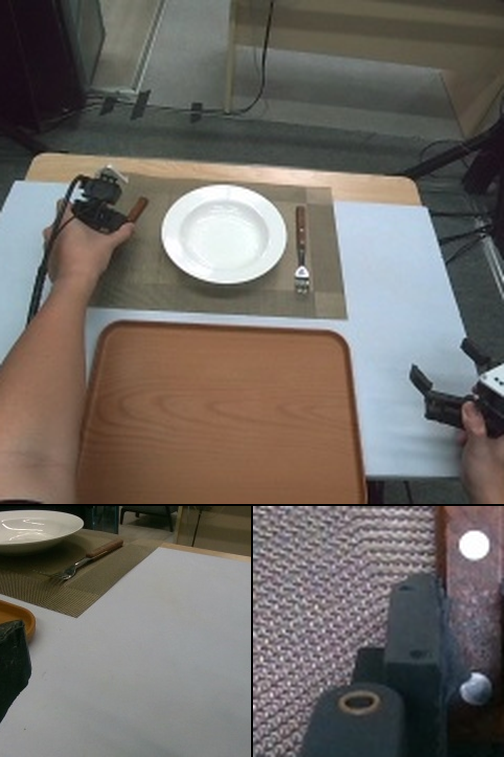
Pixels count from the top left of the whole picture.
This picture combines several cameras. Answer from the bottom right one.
Query: Judging by depth only, is point (376,661) nearer to the viewer than point (366,745)? (yes/no)
Result: no
Query: Say which is more distant from the camera: point (296,544) or point (319,718).
Result: Point (296,544) is deeper.
Query: what depth is point (306,604) at
Result: That's 11.5 cm.
Query: Find the distance between point (266,624) and the camera.
Result: Roughly 11.5 cm.
Query: What is the distance between the camera and point (383,621)?
Result: Depth: 11.3 cm.
Query: Judging from the image, how far is point (266,624) from point (383,621)?
Result: I'd say 2.4 cm.
